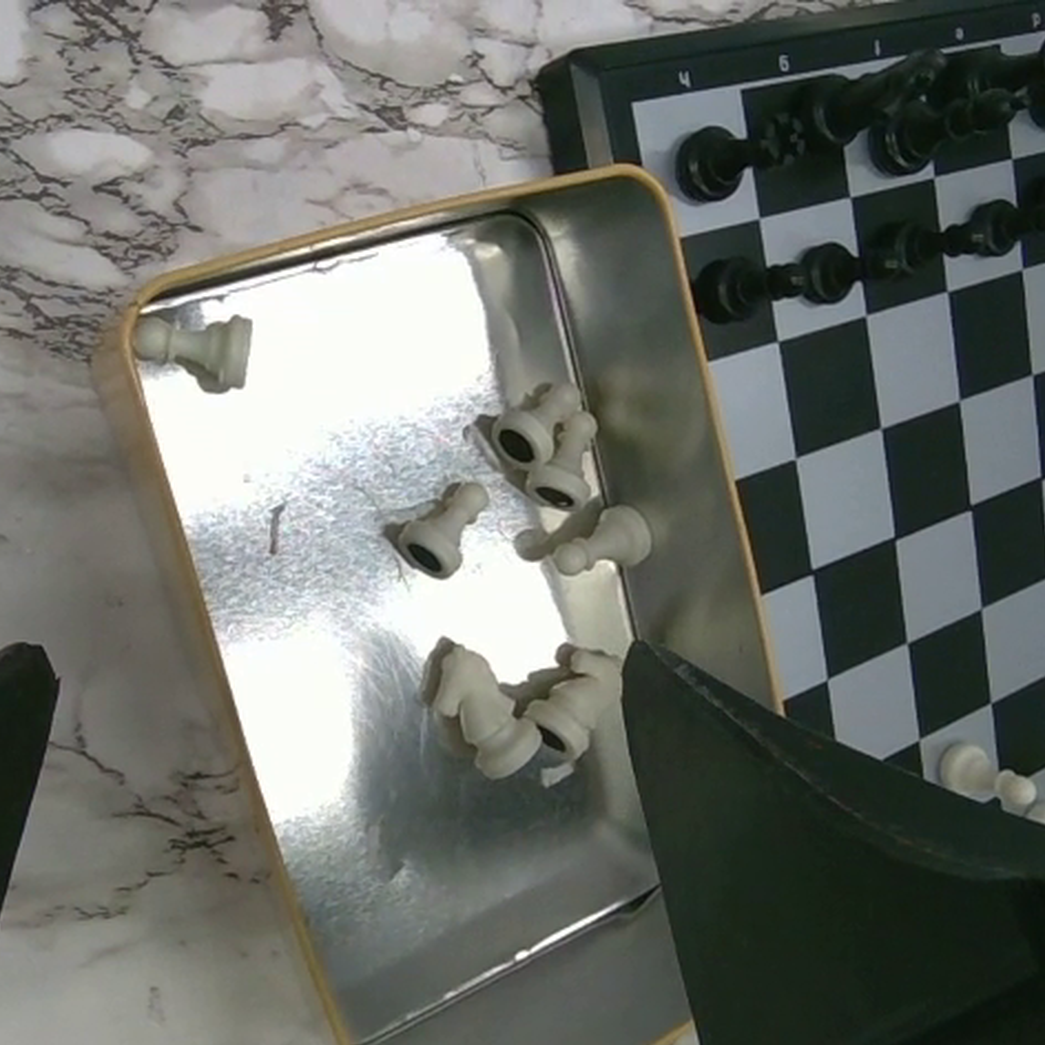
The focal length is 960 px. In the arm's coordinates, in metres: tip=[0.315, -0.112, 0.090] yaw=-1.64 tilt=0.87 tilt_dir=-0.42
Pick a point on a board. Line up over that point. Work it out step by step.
Board: at (1015, 421)
Spot straight below the gripper: (225, 606)
Error right in the image ≈ 0.234 m
Error up in the image ≈ 0.044 m
Image right, in the arm's axes = (cos(yaw), sin(yaw)) = (cos(-1.64), sin(-1.64)) = (-0.069, -0.998)
Image up, in the arm's axes = (-sin(yaw), cos(yaw)) = (0.998, -0.069)
Move = error right · image right + error up · image up = 0.234 · (-0.069, -0.998) + 0.044 · (0.998, -0.069) = (0.028, -0.237) m
Target = tip + move = (0.315, -0.112) + (0.028, -0.237) = (0.343, -0.349) m
Length of the move = √(0.028² + (-0.237)²) = 0.239 m
Already lined up (within 0.02 m)? 0.239 ≥ 0.02, so no
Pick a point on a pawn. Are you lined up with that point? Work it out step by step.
Pawn: at (616, 543)
Spot straight below the gripper: (225, 606)
Error right in the image ≈ 0.095 m
Error up in the image ≈ 0.013 m
Image right, in the arm's axes = (cos(yaw), sin(yaw)) = (cos(-1.64), sin(-1.64)) = (-0.069, -0.998)
Image up, in the arm's axes = (-sin(yaw), cos(yaw)) = (0.998, -0.069)
Move = error right · image right + error up · image up = 0.095 · (-0.069, -0.998) + 0.013 · (0.998, -0.069) = (0.006, -0.096) m
Target = tip + move = (0.315, -0.112) + (0.006, -0.096) = (0.321, -0.208) m
Length of the move = √(0.006² + (-0.096)²) = 0.096 m
Lined up (within 0.02 m)? 0.096 ≥ 0.02, so no
